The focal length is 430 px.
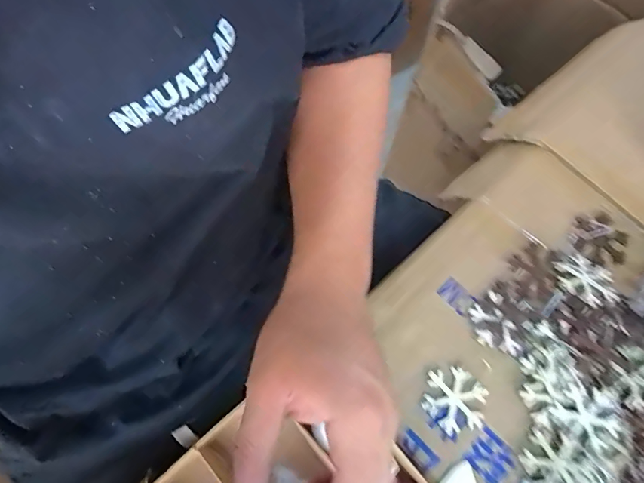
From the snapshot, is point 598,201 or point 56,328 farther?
point 598,201

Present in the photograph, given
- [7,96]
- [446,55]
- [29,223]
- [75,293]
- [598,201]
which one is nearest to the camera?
[7,96]

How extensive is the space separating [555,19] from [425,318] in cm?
98.0

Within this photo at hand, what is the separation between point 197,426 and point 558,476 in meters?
0.310

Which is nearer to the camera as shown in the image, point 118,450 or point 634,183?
point 118,450

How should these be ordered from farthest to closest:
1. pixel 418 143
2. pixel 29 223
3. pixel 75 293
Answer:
pixel 418 143
pixel 75 293
pixel 29 223

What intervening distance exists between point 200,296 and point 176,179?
96mm

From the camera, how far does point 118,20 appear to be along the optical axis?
0.166 m

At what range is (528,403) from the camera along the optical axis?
14.35 inches

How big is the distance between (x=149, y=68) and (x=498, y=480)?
38.7 centimetres

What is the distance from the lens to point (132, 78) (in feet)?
0.597

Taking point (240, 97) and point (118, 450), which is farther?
point (118, 450)

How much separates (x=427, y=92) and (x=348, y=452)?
30.60 inches

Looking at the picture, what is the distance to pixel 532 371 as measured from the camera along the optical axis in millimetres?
371

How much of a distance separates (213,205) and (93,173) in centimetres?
7.5

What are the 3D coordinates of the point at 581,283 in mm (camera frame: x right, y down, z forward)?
(237, 38, 389)

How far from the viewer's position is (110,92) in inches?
7.17

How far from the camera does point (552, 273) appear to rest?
1.297 feet

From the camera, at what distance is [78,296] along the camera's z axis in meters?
0.252

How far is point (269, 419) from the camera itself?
0.694 ft

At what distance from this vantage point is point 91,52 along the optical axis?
0.551 ft

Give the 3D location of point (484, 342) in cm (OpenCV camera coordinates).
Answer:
(14.6, 9.1, 38.3)

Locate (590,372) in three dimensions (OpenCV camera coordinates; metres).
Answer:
(0.231, 0.113, 0.367)
